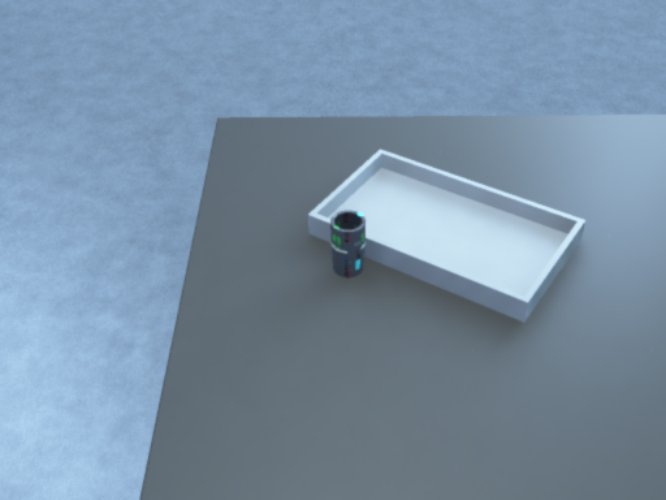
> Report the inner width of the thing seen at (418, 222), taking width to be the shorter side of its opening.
13 centimeters.
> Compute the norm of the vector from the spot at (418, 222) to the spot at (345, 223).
10 centimeters.
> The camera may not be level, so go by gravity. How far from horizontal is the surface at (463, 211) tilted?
0°.
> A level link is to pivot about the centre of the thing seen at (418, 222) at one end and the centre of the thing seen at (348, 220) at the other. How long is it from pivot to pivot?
11 centimeters.
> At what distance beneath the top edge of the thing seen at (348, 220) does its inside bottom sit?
6 centimeters.
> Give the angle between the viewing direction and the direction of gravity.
50°.
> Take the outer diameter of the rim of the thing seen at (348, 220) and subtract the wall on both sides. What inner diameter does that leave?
3 centimeters.
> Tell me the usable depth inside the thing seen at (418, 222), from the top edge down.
2 centimeters.
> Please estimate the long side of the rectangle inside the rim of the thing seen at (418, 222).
23 centimeters.
